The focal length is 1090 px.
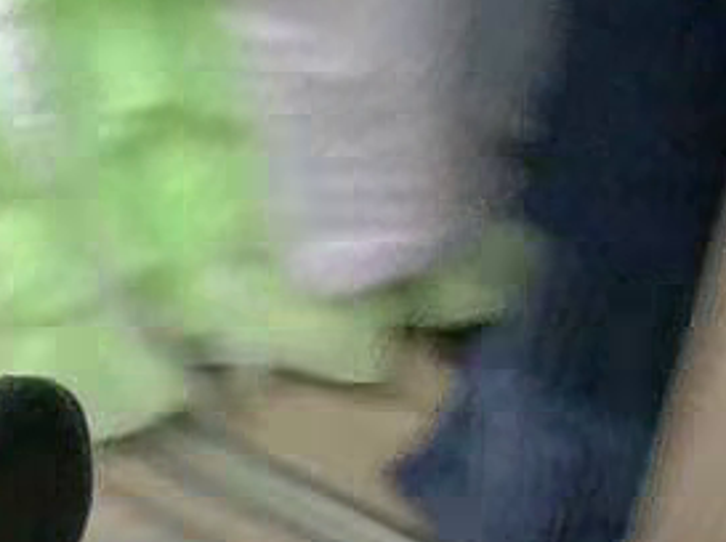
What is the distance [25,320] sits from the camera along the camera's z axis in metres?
0.62

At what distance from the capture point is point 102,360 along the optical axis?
0.65m

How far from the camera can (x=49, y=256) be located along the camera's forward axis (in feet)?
1.95

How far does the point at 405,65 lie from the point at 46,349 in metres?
0.29

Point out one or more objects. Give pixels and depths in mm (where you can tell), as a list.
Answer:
- navy cloth (618, 264)
- fluffy green garment (6, 128): 534 mm

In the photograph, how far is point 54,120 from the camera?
0.53 metres

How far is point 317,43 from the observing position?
47.0cm

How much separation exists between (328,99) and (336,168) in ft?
0.14

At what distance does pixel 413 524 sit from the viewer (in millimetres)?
753

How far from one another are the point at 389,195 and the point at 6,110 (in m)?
0.19

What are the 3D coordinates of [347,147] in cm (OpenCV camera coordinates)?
(-0.8, -5.7, 51.4)

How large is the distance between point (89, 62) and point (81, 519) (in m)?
0.47

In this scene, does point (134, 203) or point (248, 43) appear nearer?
point (248, 43)

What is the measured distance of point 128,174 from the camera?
1.931ft

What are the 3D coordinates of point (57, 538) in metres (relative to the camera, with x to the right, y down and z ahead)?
(-0.026, 0.023, 0.091)

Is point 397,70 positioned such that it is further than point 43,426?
Yes

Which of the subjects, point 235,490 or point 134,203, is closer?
point 134,203

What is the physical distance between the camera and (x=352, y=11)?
1.504ft
